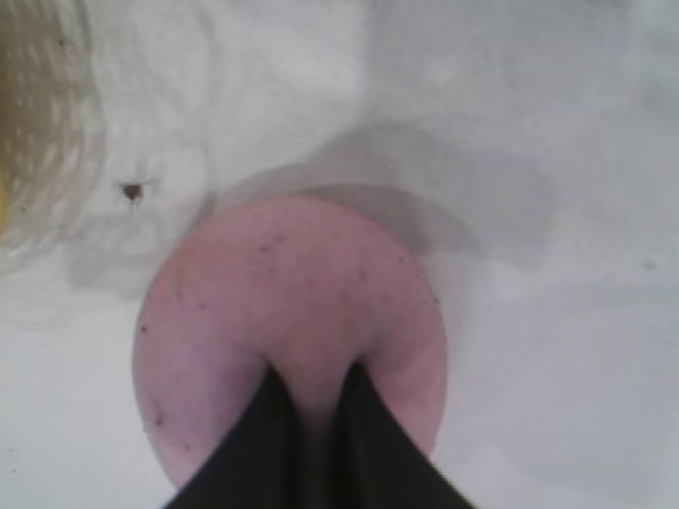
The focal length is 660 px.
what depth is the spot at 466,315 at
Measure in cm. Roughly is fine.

Around 14 cm.

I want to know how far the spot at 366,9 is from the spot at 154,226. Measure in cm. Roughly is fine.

Approximately 6 cm.

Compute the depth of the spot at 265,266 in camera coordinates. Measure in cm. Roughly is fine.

Approximately 12 cm.

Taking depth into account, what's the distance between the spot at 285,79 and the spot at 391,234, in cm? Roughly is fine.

It's about 4 cm.

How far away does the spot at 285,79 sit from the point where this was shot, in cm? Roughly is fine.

It's about 13 cm away.

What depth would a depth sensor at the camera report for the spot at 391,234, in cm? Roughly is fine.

It's 13 cm away.

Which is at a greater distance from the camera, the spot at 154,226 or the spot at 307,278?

The spot at 154,226 is more distant.

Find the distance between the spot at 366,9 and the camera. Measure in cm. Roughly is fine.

12 cm from the camera.

